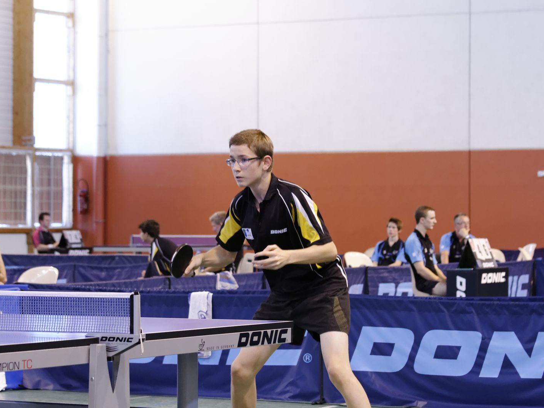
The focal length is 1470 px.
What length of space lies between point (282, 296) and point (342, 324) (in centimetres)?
38

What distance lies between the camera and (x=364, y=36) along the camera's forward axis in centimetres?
3158

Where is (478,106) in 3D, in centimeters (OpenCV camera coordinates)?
(427, -202, 3040)

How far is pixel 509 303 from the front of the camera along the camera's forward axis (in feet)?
36.5

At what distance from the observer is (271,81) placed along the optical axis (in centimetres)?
3249

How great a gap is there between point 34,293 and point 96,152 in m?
28.7

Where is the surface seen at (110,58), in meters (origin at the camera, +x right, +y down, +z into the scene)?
(-3.83, -3.45, 34.90)

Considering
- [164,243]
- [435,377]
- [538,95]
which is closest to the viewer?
[435,377]

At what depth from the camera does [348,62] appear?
104 feet

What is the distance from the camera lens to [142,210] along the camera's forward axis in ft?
114

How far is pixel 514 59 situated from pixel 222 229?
76.8ft

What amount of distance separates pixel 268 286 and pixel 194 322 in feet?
39.4

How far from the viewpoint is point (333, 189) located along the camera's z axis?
105 ft

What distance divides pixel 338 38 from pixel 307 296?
82.4 ft

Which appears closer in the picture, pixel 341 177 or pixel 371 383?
pixel 371 383

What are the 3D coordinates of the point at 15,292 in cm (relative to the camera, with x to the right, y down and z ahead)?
(-105, 36, 603)

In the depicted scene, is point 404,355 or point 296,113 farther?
point 296,113

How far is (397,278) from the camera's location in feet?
65.2

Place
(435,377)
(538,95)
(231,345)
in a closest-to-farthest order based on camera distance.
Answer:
(231,345), (435,377), (538,95)

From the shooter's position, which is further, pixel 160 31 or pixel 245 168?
pixel 160 31

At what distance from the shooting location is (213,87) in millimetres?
33405

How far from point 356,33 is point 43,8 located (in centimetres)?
798

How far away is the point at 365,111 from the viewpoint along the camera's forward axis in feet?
103
